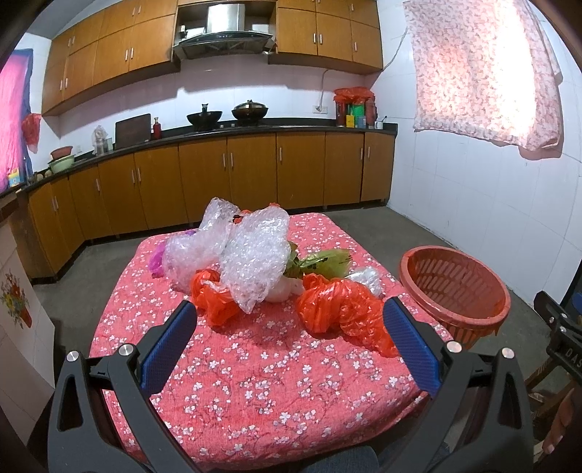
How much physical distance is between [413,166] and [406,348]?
80.12 inches

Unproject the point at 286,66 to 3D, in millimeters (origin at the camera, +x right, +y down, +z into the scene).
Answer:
(-44, -1725, 1789)

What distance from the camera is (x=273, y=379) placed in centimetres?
22.0

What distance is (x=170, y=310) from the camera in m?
0.315

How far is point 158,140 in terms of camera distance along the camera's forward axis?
135.4 cm

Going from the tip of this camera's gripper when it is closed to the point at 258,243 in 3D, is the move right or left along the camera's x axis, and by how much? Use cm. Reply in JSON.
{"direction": "left", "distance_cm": 4.1}

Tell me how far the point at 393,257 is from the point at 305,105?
1719 millimetres

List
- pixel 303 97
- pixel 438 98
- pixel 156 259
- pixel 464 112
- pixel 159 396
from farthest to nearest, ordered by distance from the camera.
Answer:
pixel 303 97
pixel 438 98
pixel 464 112
pixel 156 259
pixel 159 396

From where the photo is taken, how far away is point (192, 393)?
0.631 ft

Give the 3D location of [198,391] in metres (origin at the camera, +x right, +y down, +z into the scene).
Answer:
(-0.106, 0.178, 0.196)

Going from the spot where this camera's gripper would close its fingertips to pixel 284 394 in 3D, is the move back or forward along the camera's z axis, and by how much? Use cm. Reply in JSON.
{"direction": "forward", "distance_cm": 7.2}

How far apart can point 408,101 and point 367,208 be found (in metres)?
1.135

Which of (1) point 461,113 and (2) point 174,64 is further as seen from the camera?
(2) point 174,64

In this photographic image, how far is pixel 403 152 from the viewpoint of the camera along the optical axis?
1.798m

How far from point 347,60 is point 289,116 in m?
0.849

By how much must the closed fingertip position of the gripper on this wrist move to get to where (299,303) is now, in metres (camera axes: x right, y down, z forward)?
(0.011, 0.053, 0.154)

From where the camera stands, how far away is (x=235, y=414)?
0.577 feet

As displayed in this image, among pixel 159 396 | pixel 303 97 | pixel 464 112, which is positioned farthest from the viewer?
pixel 303 97

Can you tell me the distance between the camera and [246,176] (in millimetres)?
1678

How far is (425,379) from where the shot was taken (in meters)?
0.061

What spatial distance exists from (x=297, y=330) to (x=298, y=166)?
162.4cm

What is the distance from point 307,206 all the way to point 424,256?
1.502 metres

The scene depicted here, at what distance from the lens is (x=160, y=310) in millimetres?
311

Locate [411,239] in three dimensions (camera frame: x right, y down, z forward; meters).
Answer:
(0.923, 0.025, 1.545)

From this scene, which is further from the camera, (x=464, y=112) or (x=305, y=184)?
(x=305, y=184)

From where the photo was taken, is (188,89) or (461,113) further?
(188,89)

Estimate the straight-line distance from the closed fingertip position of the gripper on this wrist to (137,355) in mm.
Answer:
91
